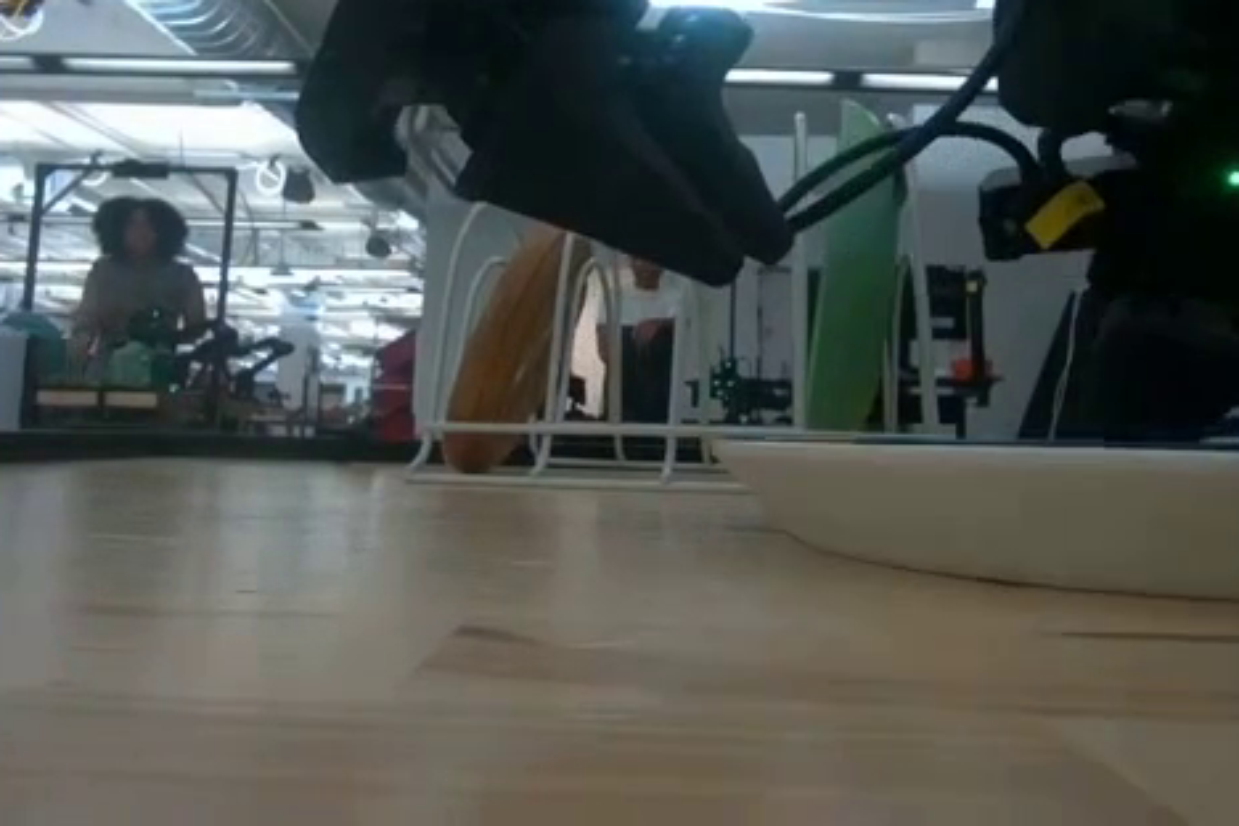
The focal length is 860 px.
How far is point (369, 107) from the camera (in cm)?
19.7
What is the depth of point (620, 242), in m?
0.249
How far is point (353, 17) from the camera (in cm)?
19.2
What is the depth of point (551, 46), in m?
0.216
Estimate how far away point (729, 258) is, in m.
0.240
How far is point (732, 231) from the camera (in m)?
0.280
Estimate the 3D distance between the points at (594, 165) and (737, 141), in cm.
6.0
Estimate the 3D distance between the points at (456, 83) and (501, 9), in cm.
2.8
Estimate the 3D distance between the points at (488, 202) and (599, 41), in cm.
5.6
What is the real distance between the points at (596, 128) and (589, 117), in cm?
0.3
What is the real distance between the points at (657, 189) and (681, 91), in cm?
6.1
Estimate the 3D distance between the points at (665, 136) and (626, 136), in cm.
5.7
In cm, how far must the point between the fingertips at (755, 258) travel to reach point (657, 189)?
4.1
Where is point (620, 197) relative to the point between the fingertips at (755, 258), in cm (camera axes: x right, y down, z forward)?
-4.0, -1.5, -1.7
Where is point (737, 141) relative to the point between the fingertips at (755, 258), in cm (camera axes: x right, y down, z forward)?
-0.3, -4.0, 2.3
